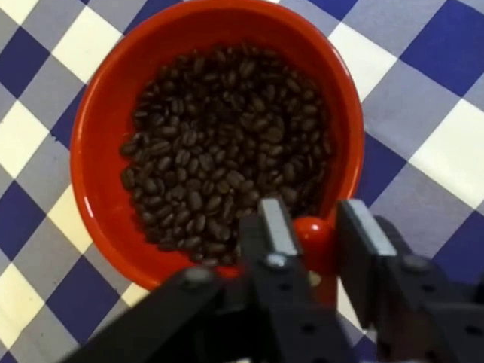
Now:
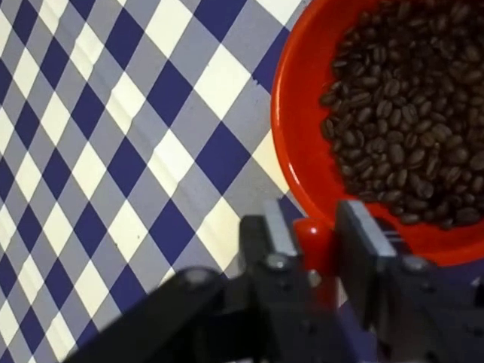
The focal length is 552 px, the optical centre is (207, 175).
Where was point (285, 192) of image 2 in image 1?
[84, 250]
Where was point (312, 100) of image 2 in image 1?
[113, 149]
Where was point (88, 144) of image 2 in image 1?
out of view
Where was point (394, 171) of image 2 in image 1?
[193, 218]
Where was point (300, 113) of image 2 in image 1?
[101, 159]
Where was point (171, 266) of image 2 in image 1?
out of view
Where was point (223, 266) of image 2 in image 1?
[9, 342]
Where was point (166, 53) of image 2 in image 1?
out of view
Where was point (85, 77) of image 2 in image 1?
out of view
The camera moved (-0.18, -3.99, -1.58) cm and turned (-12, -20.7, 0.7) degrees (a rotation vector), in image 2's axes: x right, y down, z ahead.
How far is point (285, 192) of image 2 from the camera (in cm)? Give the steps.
Same point in image 1: (84, 250)
Lens distortion: small
With the camera's turn undone = (84, 250) rotated by (12, 20.7, -0.7) degrees = (287, 133)
Parallax in y = 133 - 192 = -59 px
Pixels from centre = 133 - 175 = -42 px
Depth = (focal length * move down - pixels from centre * move ahead) / parallax = (552 * (-3.99) - (-42) * (-1.58)) / (-59) = (-2202.48 - 66.36) / (-59) = -2268.84 / (-59) = 38.5 cm
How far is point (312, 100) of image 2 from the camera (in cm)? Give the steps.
Same point in image 1: (113, 149)
Lens distortion: small
With the camera's turn undone = (113, 149) rotated by (12, 20.7, -0.7) degrees = (315, 29)
Parallax in y = 29 - 100 = -71 px
Pixels from centre = 29 - 175 = -146 px
Depth = (focal length * move down - pixels from centre * move ahead) / parallax = (552 * (-3.99) - (-146) * (-1.58)) / (-71) = (-2202.48 - 230.68) / (-71) = -2433.16 / (-71) = 34.3 cm
